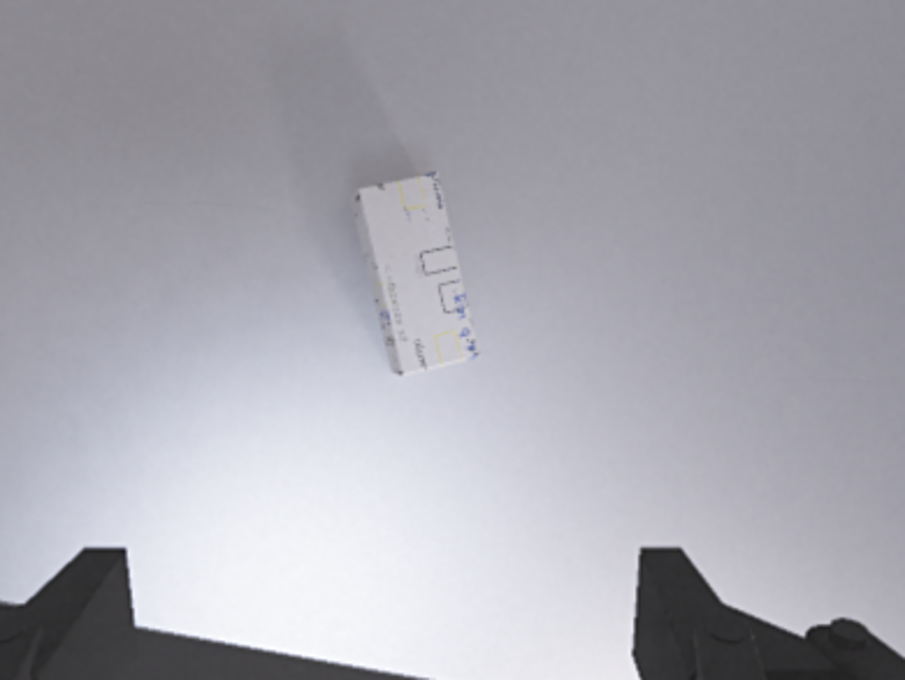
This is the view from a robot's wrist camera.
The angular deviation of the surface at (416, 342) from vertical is 90°.
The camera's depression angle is 79°.
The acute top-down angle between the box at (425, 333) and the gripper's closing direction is 76°.
